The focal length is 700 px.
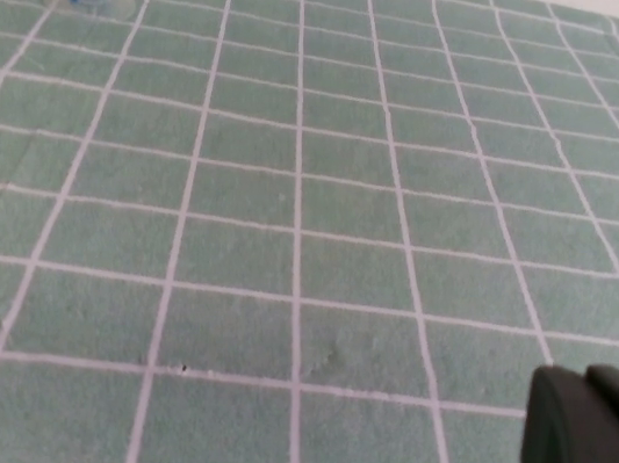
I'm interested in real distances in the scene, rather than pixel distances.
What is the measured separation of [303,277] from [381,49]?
0.742ft

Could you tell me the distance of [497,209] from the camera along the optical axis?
34.1cm

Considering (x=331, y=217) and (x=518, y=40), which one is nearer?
(x=331, y=217)

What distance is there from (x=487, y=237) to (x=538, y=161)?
84 millimetres

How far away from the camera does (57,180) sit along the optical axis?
29.2 cm

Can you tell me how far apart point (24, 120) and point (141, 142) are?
52 millimetres

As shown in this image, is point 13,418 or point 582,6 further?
point 582,6

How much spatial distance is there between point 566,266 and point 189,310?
171mm

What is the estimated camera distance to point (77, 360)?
228 mm

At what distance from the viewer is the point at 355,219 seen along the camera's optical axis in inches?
12.36

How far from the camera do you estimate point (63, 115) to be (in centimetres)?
32.7

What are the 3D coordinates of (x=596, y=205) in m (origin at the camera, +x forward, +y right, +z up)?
(0.361, 0.145, 0.013)

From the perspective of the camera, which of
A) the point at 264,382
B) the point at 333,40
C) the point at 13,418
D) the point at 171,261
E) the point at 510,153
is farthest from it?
the point at 333,40

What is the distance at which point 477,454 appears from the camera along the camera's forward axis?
0.23 meters

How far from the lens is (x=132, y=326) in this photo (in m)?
0.24

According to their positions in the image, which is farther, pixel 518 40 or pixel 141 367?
pixel 518 40

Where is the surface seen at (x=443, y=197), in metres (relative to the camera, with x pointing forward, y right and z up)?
(0.340, 0.064, 0.016)

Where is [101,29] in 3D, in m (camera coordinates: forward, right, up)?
(0.396, -0.118, 0.115)

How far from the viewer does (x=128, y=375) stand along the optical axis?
228 mm

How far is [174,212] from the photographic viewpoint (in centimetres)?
29.2

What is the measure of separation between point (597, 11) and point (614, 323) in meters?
0.38

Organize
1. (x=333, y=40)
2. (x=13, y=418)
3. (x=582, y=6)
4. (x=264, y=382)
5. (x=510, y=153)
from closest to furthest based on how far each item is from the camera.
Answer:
1. (x=13, y=418)
2. (x=264, y=382)
3. (x=510, y=153)
4. (x=333, y=40)
5. (x=582, y=6)

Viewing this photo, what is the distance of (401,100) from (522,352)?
184mm
